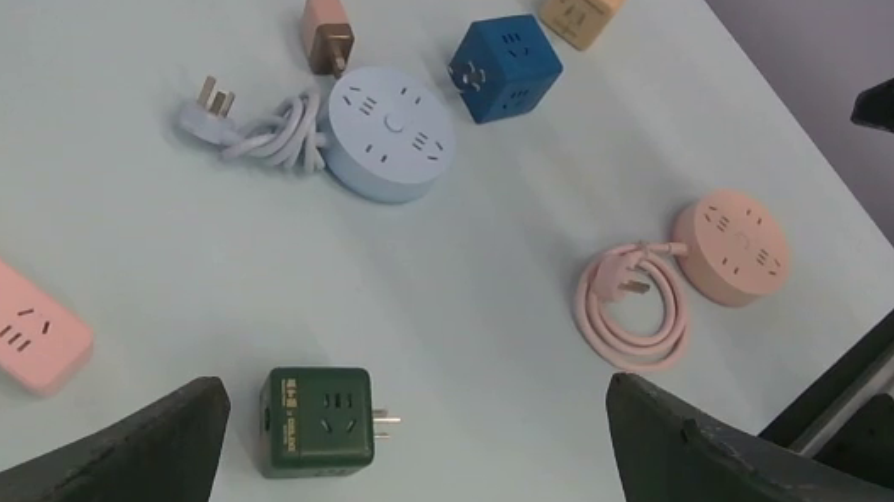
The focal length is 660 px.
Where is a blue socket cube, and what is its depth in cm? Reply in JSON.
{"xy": [504, 68], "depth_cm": 50.1}
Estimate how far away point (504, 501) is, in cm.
43.7
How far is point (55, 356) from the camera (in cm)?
35.6
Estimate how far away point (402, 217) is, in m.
0.49
